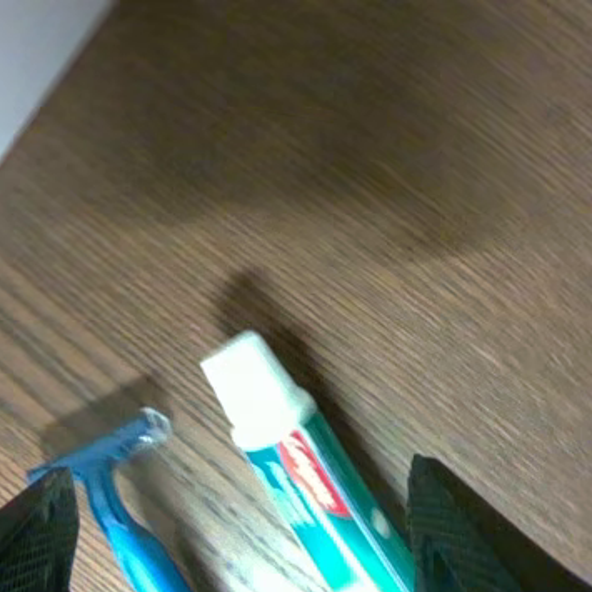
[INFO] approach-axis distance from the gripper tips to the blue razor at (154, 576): 2.8cm
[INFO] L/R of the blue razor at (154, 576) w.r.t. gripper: Left
